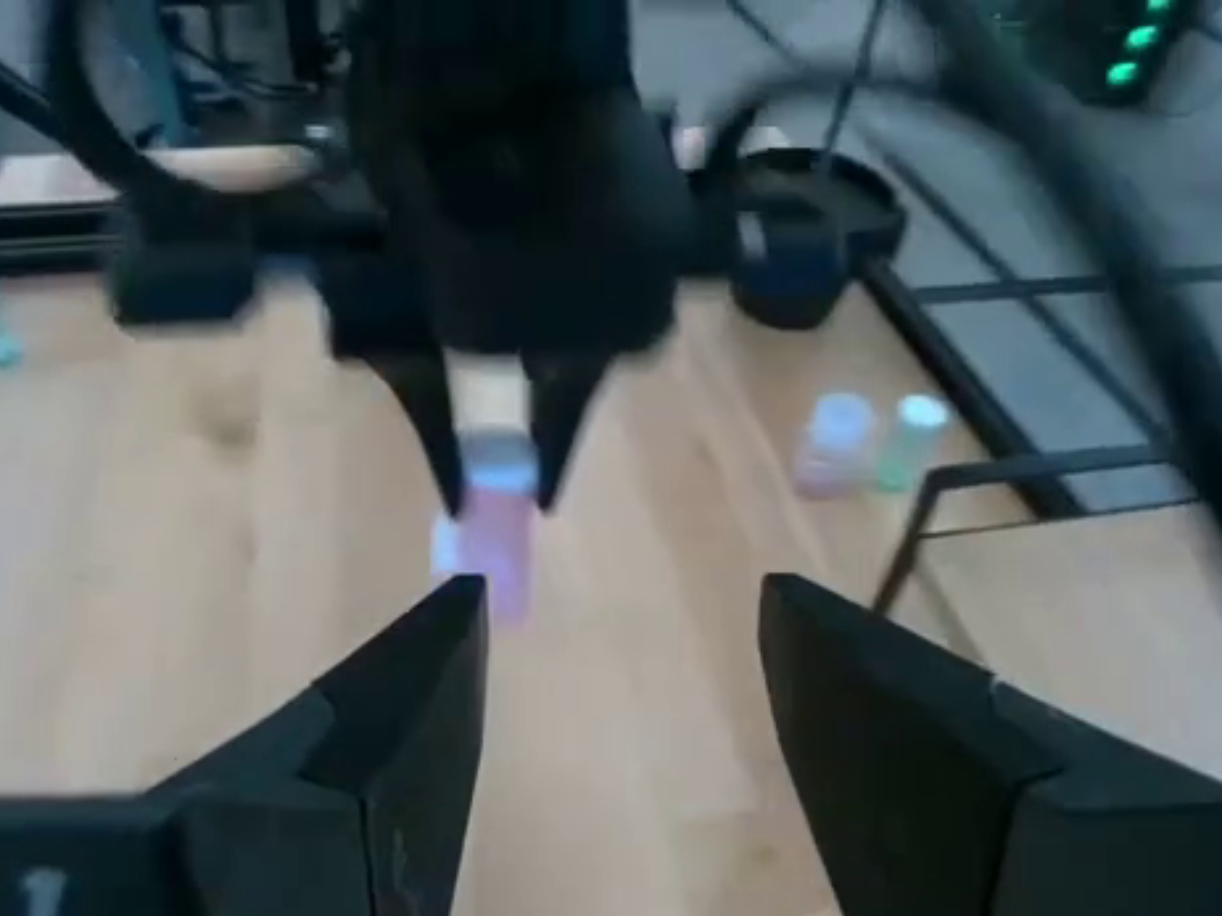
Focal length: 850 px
**If you cut the picture in two and binned the half with the bottle located at <830, 471>, which half, right or left, did you bin?**
right

**Which half of the photo should I crop off to remove the bottle located at <830, 471>, right or left?**
right

**To centre the white cap located at <922, 413> in the photo, should the white cap located at <922, 413> be slid left or right, as seen from the camera?**
left

